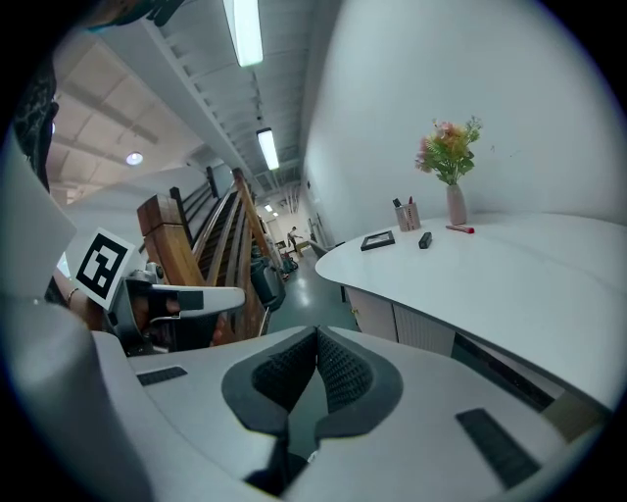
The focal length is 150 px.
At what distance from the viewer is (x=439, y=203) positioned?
563 millimetres

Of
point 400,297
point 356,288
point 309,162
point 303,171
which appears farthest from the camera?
point 303,171

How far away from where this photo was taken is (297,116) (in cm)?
187.9

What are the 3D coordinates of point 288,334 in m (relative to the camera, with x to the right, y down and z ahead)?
(-0.019, 0.057, 0.094)

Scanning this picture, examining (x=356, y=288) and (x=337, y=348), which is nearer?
(x=337, y=348)

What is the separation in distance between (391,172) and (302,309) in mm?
1780

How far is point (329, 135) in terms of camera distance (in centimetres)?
136.0

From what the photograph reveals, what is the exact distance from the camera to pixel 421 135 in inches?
19.19

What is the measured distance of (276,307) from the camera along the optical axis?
6.925ft

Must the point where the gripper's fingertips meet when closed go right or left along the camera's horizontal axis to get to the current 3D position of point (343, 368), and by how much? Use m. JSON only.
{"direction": "right", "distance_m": 0.023}

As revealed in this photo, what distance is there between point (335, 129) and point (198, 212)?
381.5 cm

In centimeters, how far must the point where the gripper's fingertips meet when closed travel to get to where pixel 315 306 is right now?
184.9

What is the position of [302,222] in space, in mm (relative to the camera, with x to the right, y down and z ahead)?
(-408, -907, 4396)

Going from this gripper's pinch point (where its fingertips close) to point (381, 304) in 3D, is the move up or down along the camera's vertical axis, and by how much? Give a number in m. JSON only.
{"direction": "down", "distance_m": 0.090}

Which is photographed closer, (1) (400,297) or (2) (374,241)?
(1) (400,297)

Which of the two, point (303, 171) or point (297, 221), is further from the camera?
point (297, 221)

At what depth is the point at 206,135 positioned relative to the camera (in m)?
1.360

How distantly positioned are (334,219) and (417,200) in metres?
1.761

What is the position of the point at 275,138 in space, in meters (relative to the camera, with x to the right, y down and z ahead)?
(-0.738, -2.093, 2.300)

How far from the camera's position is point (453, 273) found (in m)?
0.193

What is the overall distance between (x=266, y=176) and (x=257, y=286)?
2849 mm

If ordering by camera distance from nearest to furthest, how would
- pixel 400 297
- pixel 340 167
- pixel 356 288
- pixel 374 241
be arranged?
pixel 400 297 → pixel 356 288 → pixel 374 241 → pixel 340 167

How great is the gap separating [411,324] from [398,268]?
19.9cm

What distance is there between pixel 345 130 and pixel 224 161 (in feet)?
7.126

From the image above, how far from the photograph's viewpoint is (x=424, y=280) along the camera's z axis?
0.696 ft

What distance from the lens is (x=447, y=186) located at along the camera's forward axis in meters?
0.376

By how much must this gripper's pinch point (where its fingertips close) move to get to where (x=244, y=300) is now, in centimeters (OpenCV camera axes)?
(-7.2, 0.1, 4.5)
